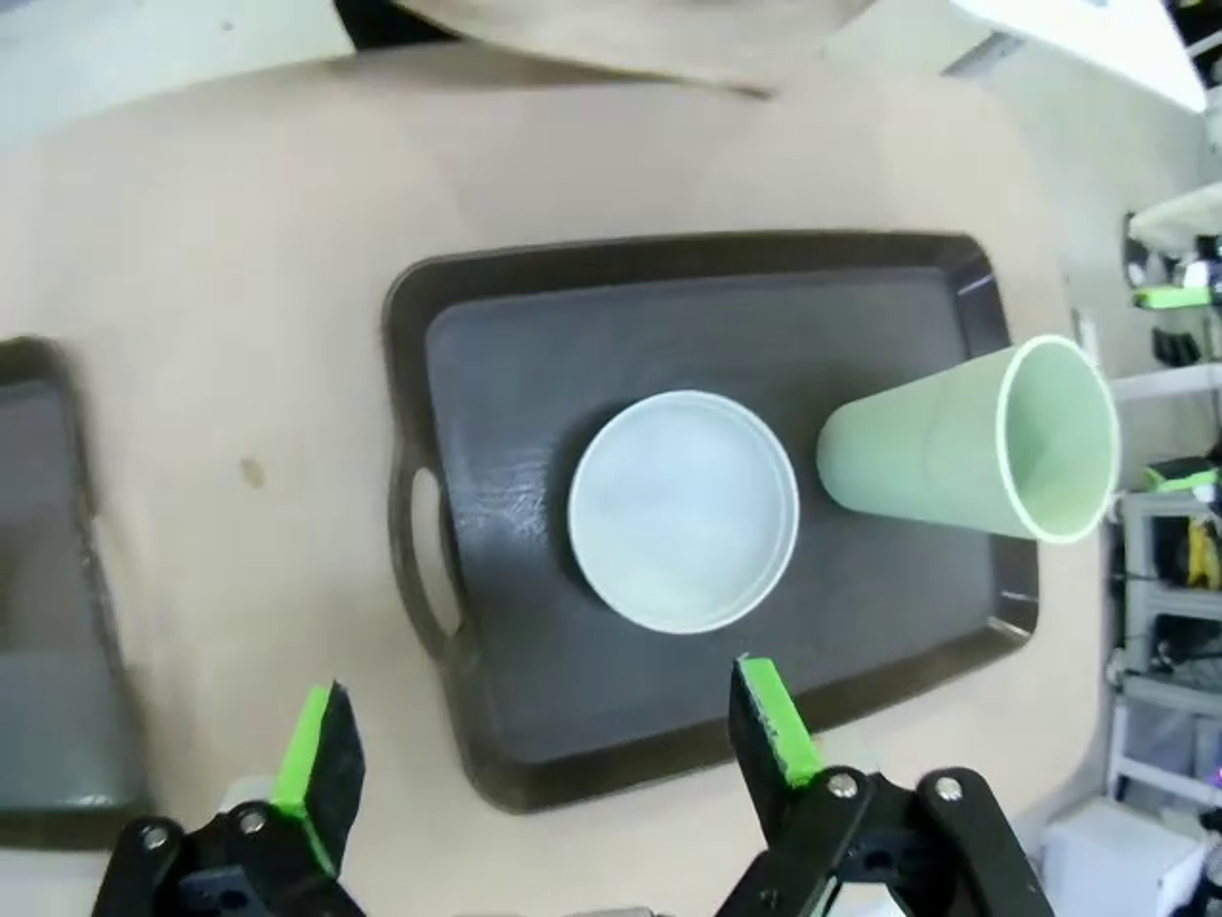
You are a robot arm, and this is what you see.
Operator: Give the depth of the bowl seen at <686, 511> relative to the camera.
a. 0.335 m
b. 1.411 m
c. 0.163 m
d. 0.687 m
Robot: a
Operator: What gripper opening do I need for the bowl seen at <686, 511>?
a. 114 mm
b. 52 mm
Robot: a
